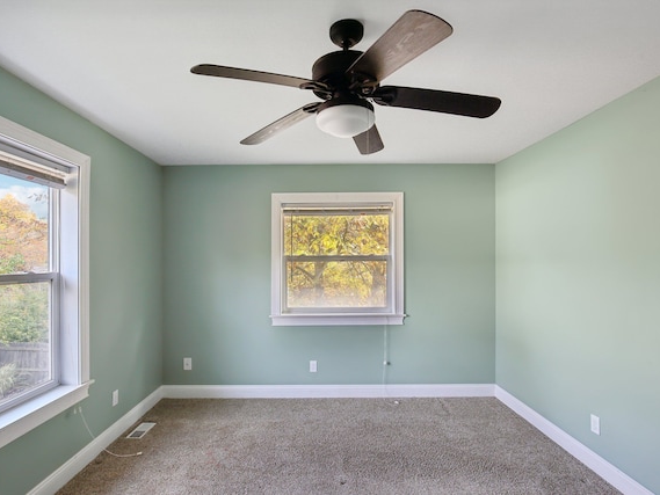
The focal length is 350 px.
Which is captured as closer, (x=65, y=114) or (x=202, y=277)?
(x=65, y=114)

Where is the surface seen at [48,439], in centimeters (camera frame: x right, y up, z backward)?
(-165, -112, -197)

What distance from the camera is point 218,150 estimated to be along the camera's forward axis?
118 inches

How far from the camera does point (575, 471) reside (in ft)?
7.55

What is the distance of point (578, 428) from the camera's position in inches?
96.9

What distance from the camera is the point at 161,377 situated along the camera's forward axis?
3423 millimetres

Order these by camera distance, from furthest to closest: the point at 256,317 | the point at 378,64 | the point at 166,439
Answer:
the point at 256,317
the point at 166,439
the point at 378,64

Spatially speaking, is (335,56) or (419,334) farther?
(419,334)

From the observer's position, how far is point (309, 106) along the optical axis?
1488 mm

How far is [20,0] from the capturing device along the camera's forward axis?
126 cm

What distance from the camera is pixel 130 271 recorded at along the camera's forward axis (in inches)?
113

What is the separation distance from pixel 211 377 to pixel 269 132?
2.69m

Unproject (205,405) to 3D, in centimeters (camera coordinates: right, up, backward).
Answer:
(-118, -150, -325)

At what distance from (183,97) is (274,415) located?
8.61ft

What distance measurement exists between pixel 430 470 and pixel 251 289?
7.04ft

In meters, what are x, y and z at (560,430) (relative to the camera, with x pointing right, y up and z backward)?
(1.71, -1.36, -2.61)

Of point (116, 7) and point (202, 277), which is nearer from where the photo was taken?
point (116, 7)

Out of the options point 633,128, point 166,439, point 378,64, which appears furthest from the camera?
point 166,439

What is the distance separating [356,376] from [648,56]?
3107 millimetres

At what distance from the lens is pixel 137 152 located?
2999 mm

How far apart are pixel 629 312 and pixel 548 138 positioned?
1421 millimetres

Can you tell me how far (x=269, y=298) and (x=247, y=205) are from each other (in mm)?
964

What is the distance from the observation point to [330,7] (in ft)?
4.31
